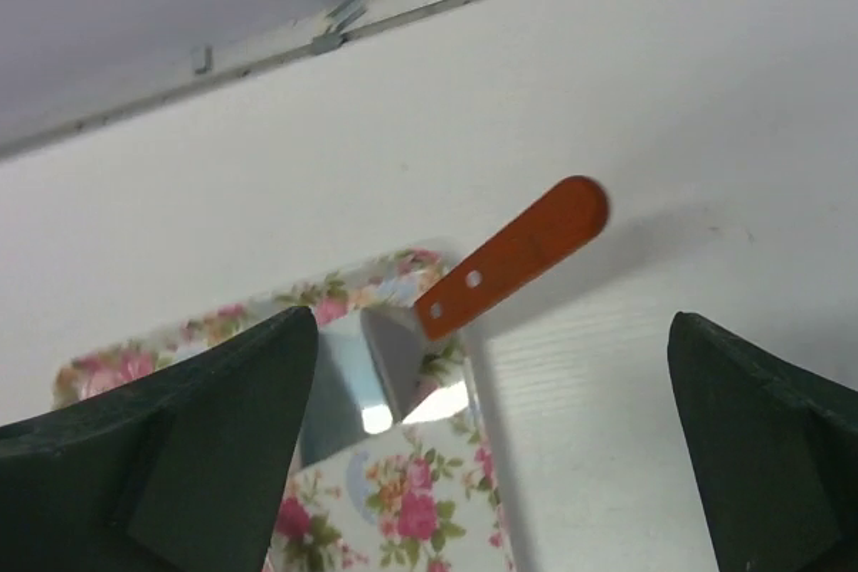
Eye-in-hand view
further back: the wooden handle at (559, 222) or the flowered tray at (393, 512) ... flowered tray
